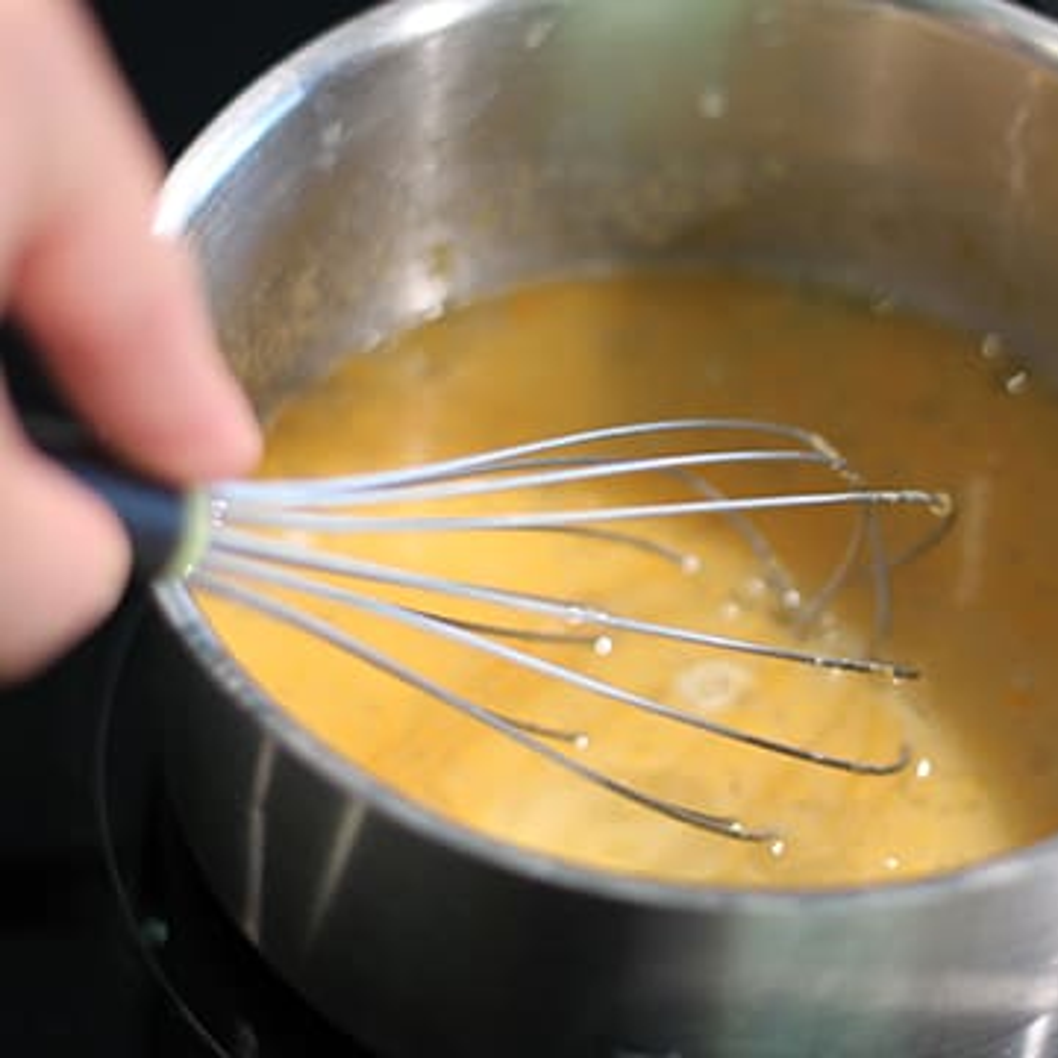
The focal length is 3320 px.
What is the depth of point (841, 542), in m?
0.560
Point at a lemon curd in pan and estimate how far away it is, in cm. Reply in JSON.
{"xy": [980, 609], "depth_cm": 54.8}
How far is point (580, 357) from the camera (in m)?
0.587
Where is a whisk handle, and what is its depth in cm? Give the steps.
Pixel: (127, 498)
Opposite edges: (24, 412), (195, 556)
Size in pixels = √((195 − 24)² + (556 − 412)²) = 224 px
Actual size ≈ 2.8 cm
Distance from the camera = focal length × actual size / size in pixels = 3320 × 2.8 / 224 = 41.5 cm
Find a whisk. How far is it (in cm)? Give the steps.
Pixel: (283, 568)
Opposite edges: (36, 436), (883, 595)
Size in pixels = √((883 − 36)² + (595 − 436)²) = 862 px
Actual size ≈ 12.8 cm
Distance from the camera = focal length × actual size / size in pixels = 3320 × 12.8 / 862 = 49.3 cm
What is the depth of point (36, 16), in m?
0.386
